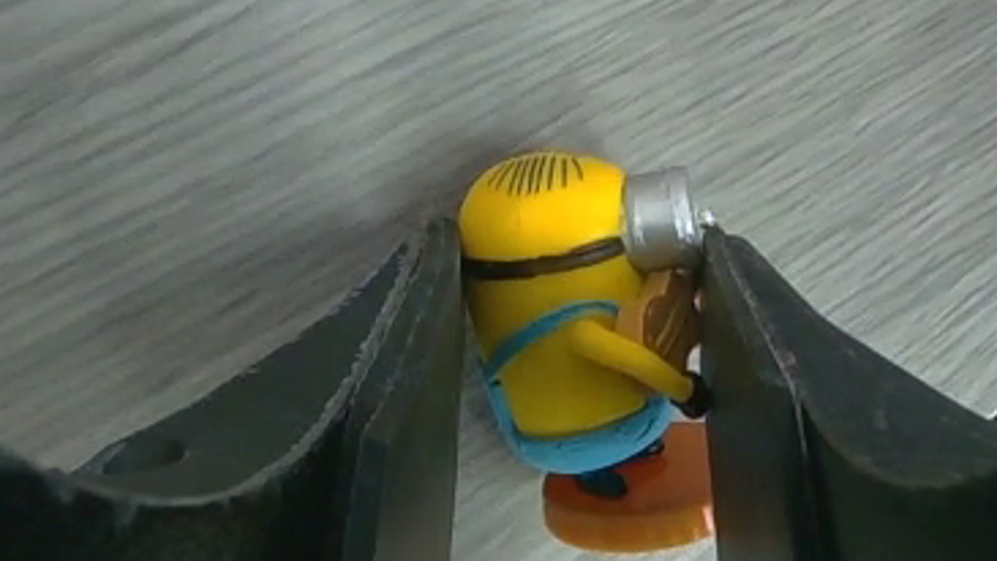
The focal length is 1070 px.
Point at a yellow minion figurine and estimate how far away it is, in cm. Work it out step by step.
Position in the image: (565, 232)
Endpoints: (578, 157), (588, 492)
Size in pixels = √((588 − 578)² + (492 − 157)²) = 335 px
Real size ≈ 4.7 cm
Distance from the camera = focal length × real size ÷ size in pixels = 1070 × 4.7 ÷ 335 = 15.0 cm
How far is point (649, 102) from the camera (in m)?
0.174
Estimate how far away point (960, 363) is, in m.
0.203
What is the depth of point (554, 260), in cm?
13.7
